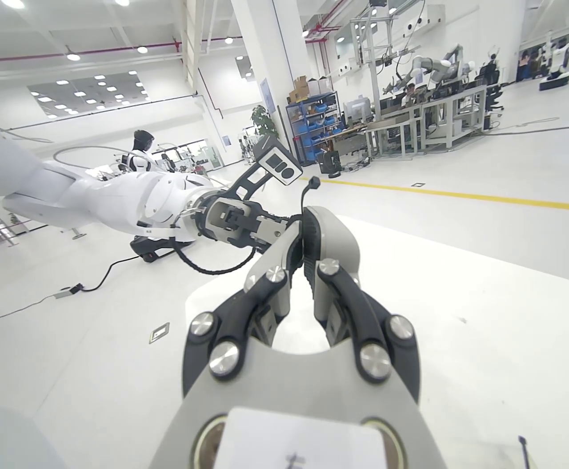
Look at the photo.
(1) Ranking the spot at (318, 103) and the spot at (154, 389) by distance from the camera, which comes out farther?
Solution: The spot at (318, 103) is the farther one.
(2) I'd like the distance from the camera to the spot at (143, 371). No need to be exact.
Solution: It's about 122cm away.
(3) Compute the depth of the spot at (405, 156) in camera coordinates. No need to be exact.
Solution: The spot at (405, 156) sits about 356cm away.
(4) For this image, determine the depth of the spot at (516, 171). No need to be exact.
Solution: 202cm from the camera.
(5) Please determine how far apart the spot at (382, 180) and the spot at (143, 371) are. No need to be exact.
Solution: Estimated: 311cm.
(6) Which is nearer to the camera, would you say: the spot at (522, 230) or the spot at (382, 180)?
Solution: Should be the spot at (522, 230).
